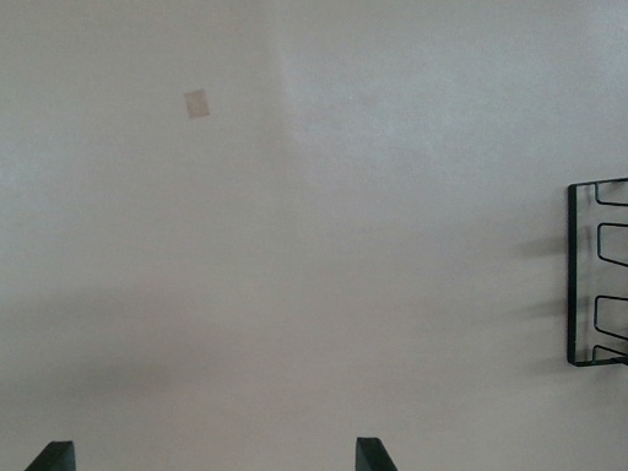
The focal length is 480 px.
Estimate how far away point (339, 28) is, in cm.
53.2
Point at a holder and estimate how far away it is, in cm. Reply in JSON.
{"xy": [572, 276], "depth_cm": 57.6}
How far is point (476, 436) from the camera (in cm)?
60.7
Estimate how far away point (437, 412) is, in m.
0.602
